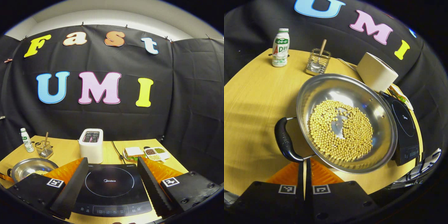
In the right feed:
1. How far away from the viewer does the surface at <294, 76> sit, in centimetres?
31.8 centimetres
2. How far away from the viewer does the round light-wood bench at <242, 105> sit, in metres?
0.165 metres
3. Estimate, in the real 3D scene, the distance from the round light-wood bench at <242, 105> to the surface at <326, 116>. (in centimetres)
22.1 centimetres
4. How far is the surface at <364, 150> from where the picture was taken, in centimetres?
24.6 centimetres
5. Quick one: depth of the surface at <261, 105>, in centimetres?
19.6 centimetres
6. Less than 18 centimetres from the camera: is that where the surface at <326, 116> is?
no
